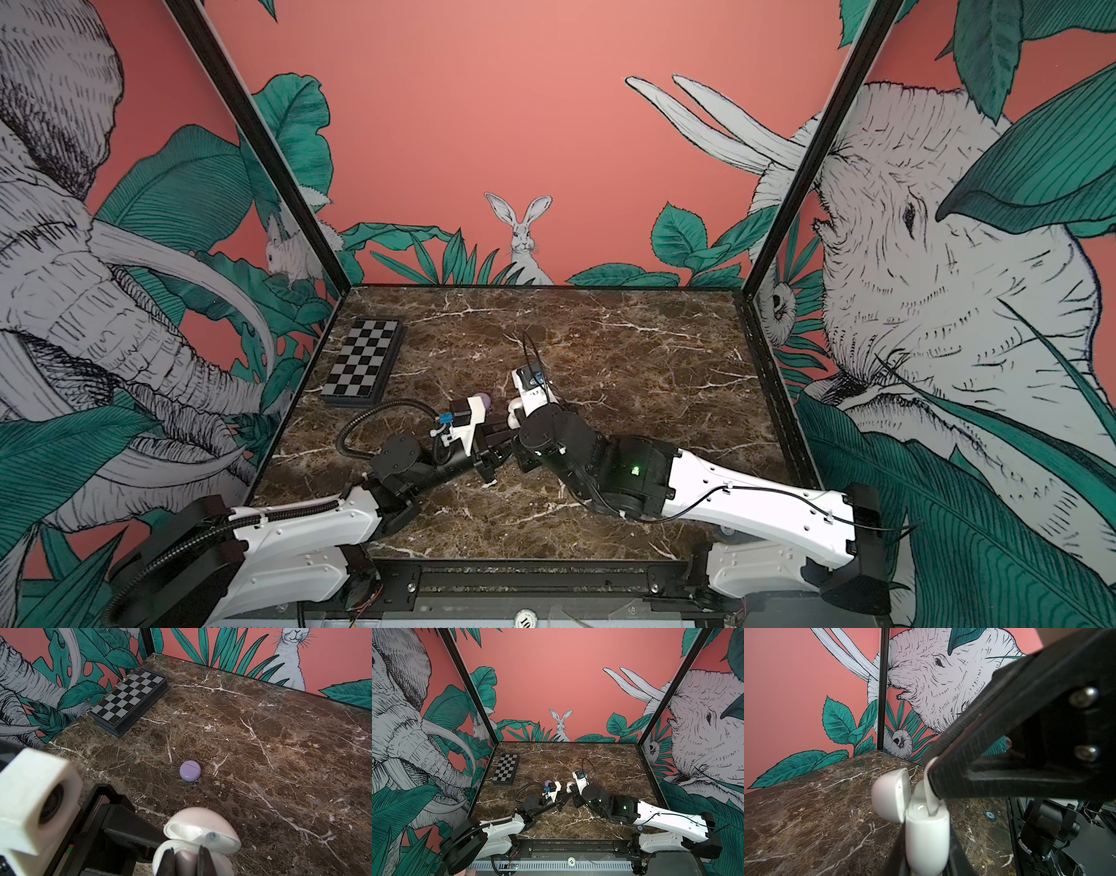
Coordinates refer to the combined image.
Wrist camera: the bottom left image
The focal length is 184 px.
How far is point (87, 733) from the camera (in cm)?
56.1
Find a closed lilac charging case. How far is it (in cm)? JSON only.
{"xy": [189, 770], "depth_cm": 42.2}
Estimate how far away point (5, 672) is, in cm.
45.6
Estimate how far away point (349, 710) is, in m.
0.492
